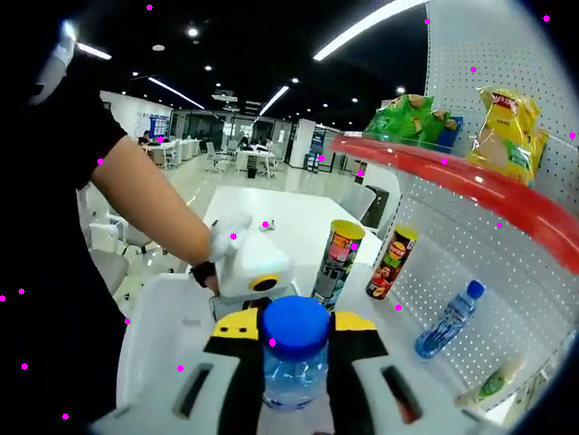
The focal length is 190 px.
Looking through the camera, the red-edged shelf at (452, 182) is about 0.5 feet away.
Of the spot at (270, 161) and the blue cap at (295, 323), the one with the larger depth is the spot at (270, 161).
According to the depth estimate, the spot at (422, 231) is 1.5 feet from the camera.
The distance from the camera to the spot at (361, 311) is 1.4 feet.
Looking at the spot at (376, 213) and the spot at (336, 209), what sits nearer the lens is the spot at (336, 209).
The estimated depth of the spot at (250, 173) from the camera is 18.1 feet.
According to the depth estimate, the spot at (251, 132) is 22.2 feet from the camera.
